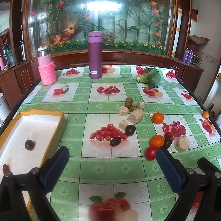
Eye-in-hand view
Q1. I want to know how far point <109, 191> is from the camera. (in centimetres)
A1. 17.1 cm from the camera.

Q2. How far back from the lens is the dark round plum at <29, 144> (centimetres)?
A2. I'd estimate 21.2 cm.

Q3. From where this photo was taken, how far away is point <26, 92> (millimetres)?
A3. It's roughly 409 mm from the lens.

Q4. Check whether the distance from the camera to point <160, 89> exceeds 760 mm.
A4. no

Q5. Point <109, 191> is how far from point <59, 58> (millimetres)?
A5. It comes to 1350 mm.

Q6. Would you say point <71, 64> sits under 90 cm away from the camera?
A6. no

